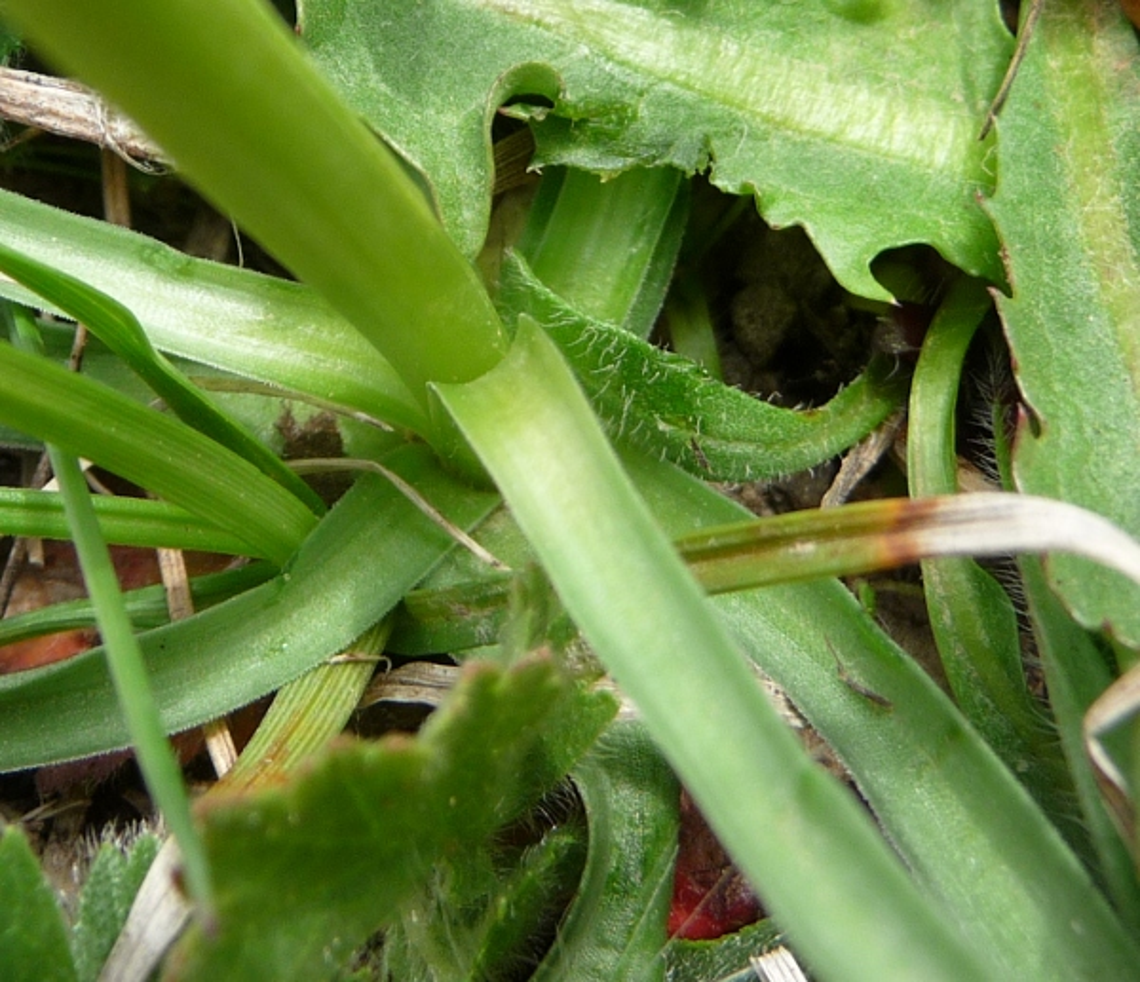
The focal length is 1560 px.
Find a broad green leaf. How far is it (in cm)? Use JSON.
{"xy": [694, 677], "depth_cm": 12.0}
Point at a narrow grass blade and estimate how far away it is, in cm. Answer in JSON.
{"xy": [128, 660], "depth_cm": 13.0}
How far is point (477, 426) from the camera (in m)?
0.139
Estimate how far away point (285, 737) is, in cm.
15.1
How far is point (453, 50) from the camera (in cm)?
16.9
